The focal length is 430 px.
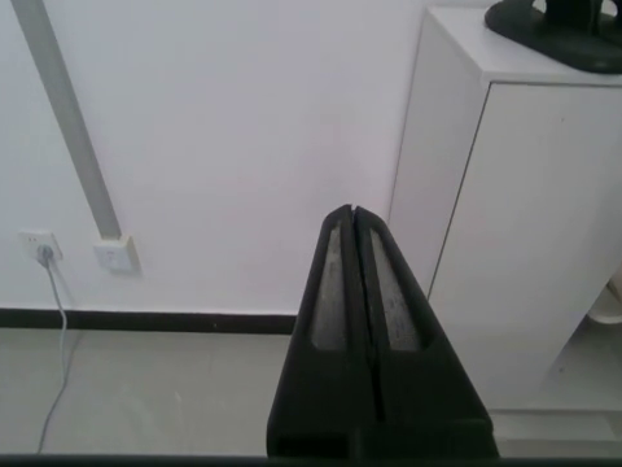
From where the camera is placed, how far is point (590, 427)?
891mm

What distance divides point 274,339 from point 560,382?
61.4 cm

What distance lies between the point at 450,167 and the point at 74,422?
0.875 meters

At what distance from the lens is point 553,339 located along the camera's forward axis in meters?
0.636

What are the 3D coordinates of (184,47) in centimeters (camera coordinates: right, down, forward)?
(-19.2, -28.2, 63.9)

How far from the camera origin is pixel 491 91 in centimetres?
39.6

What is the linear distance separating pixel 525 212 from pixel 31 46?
72.4 centimetres

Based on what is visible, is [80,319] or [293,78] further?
[80,319]

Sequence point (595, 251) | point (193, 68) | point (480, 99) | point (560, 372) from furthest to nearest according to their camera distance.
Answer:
point (560, 372) → point (193, 68) → point (595, 251) → point (480, 99)

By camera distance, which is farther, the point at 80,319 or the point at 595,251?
the point at 80,319

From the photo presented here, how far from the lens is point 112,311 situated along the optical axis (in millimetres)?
959

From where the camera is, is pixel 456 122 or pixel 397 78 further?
pixel 397 78

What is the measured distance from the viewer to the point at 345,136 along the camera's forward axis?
0.718m

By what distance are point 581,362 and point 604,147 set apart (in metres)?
0.577

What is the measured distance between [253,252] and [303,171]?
0.212 metres

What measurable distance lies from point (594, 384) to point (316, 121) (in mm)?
734

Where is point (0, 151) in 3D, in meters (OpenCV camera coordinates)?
(-0.539, -0.143, 0.730)

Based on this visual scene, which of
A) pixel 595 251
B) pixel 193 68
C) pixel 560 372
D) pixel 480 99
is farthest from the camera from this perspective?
pixel 560 372

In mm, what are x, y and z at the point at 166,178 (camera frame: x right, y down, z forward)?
(-262, -100, 763)

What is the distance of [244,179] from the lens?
2.515ft

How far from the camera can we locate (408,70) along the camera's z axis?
653mm

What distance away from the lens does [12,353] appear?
953 millimetres

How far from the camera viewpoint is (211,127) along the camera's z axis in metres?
0.711
